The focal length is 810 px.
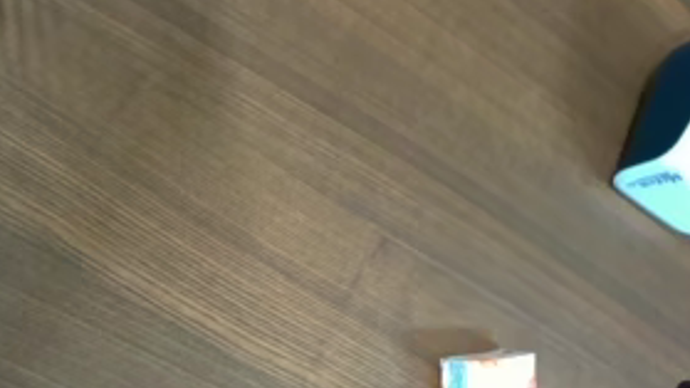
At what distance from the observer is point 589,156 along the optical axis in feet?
1.800

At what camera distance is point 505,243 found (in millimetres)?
510

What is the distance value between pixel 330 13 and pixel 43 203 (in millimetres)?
197

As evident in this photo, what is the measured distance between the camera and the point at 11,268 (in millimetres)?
373

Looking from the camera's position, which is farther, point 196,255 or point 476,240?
point 476,240

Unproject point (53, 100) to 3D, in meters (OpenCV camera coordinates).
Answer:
(-0.146, -0.047, 0.389)

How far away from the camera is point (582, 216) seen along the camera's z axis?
0.541 m

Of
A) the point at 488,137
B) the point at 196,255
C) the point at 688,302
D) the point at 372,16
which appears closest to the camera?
the point at 196,255

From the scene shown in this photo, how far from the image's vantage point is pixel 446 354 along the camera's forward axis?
0.483 m

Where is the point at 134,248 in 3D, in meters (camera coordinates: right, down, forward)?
(-0.107, 0.027, 0.402)

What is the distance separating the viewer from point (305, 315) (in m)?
0.443

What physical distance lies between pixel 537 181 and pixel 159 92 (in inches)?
9.85

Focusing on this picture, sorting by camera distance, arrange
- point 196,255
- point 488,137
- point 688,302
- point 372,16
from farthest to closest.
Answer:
point 688,302, point 488,137, point 372,16, point 196,255

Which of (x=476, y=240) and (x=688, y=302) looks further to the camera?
(x=688, y=302)

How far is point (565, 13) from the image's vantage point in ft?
1.810

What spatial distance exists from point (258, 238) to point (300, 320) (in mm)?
50

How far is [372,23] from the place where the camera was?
18.88 inches

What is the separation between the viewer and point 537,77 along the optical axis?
535mm

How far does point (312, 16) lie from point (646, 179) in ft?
0.793

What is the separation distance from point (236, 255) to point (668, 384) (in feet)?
1.038

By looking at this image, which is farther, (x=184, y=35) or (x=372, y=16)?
(x=372, y=16)

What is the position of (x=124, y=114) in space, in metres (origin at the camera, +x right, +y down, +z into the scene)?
(-0.114, -0.041, 0.405)

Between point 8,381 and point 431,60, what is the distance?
0.300m
